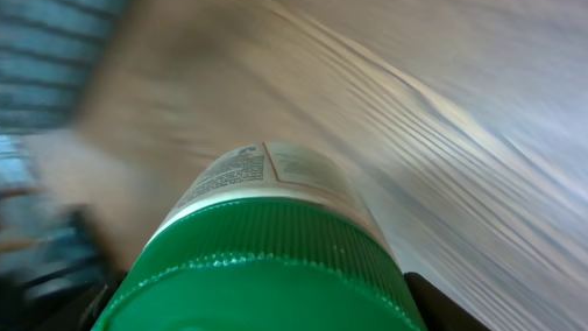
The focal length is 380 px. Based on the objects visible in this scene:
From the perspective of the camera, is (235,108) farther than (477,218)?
Yes

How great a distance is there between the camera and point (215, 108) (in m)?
0.405

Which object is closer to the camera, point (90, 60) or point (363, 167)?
point (363, 167)

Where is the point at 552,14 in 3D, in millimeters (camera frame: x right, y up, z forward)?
(172, 101, 259)

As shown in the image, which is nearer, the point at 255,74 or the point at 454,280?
the point at 454,280

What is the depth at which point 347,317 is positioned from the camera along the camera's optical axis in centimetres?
6.4

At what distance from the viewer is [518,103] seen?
0.873 ft

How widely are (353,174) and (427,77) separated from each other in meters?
0.096

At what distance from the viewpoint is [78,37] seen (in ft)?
1.429

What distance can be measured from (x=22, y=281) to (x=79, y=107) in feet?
0.843

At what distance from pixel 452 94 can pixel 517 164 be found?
6.6cm

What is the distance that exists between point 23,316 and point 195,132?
0.763 ft

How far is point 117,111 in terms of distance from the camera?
1.619 feet

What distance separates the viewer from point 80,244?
46.7cm

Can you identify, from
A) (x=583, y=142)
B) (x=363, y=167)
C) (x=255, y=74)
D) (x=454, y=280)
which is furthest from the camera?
(x=255, y=74)

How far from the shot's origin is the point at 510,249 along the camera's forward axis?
264mm

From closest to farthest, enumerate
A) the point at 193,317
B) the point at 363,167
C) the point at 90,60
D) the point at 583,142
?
1. the point at 193,317
2. the point at 583,142
3. the point at 363,167
4. the point at 90,60

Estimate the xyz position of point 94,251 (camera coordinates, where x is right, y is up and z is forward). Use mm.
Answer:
(-254, -109, 466)

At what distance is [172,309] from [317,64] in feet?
1.007

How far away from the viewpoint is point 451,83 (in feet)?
0.945

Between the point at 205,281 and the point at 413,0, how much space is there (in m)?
0.306

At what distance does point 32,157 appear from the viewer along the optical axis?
607mm

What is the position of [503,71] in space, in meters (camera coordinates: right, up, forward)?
(0.146, 0.066, 0.272)
